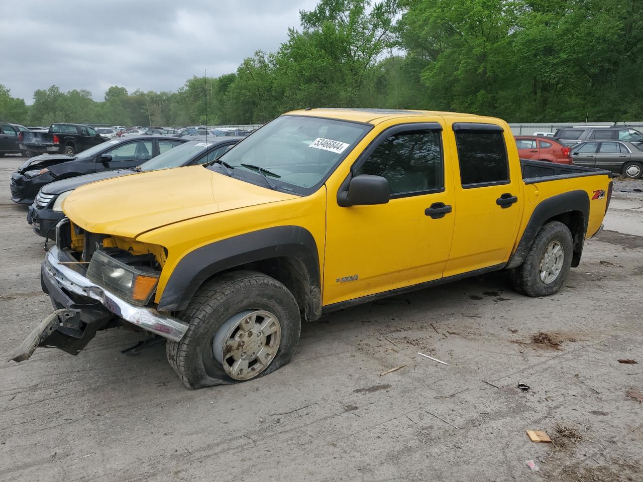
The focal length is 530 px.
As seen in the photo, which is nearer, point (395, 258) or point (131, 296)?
point (131, 296)

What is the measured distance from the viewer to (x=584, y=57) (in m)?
38.9

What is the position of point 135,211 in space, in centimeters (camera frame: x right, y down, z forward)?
(-121, -19, 345)

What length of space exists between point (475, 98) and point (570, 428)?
47023 mm

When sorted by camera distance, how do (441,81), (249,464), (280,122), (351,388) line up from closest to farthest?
(249,464) < (351,388) < (280,122) < (441,81)

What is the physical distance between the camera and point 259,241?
348 cm

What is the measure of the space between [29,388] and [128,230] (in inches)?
55.1

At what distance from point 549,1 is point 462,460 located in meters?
48.4

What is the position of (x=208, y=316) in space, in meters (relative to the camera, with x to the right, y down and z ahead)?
(-0.71, 0.47, 3.35)

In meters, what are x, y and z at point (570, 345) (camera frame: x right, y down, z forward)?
(2.13, 0.89, 4.55)

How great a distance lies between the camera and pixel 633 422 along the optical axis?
337 cm

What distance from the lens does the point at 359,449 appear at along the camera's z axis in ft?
9.88

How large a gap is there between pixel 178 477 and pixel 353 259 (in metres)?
1.92

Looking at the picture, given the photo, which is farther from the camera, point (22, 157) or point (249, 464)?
point (22, 157)

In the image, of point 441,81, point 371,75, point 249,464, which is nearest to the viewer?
point 249,464

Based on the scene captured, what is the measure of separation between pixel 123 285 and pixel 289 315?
114 centimetres

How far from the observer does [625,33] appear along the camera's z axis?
36.0 metres

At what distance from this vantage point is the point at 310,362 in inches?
159

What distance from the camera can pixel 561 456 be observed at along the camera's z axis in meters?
3.02

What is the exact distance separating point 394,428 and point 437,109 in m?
51.1

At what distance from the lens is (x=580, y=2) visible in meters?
40.1

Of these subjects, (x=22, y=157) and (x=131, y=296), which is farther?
(x=22, y=157)

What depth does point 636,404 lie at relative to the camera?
3.60m
